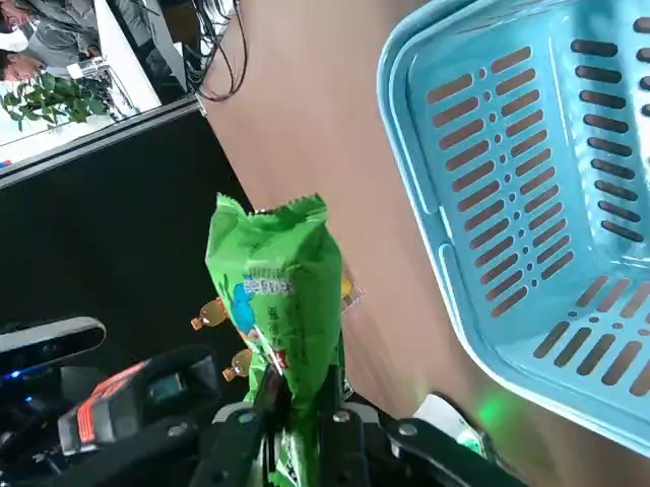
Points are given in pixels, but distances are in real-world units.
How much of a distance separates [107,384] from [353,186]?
0.582 metres

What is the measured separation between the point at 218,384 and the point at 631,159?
0.385m

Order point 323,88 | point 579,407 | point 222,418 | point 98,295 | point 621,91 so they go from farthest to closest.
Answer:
point 98,295 > point 323,88 > point 621,91 > point 579,407 > point 222,418

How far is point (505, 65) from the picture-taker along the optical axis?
33.5cm

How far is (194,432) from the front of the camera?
106 millimetres

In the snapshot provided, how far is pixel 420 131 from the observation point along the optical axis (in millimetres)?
311

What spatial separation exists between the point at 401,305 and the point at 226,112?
0.716 metres

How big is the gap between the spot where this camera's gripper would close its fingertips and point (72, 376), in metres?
0.183

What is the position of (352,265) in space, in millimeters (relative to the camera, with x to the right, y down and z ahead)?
(63, 48, 934)

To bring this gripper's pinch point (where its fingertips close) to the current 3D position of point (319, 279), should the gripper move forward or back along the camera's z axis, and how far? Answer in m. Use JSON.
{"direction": "back", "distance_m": 0.036}

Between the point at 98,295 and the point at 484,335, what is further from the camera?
the point at 98,295

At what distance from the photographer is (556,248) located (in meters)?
0.400

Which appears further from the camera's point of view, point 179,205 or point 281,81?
point 179,205

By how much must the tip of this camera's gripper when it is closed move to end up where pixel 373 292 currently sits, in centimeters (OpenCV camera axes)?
(11.8, 5.6, 76.3)

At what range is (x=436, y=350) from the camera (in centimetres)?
81.4

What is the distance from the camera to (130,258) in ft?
3.884

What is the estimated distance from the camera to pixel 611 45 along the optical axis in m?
0.316

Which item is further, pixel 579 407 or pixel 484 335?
pixel 484 335

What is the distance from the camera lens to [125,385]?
212mm

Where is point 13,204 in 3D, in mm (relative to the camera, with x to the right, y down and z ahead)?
(-837, -109, 1045)

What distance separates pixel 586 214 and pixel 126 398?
0.433 meters

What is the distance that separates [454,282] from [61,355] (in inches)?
11.99

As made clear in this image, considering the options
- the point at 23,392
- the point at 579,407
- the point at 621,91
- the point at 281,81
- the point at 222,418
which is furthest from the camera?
the point at 281,81

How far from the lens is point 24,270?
3.508ft

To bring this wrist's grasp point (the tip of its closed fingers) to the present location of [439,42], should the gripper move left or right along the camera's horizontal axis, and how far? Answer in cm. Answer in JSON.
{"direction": "right", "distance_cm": 8.6}

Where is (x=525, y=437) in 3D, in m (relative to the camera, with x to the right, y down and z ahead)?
(0.360, 0.348, 0.704)

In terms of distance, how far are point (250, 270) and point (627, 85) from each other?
364 mm
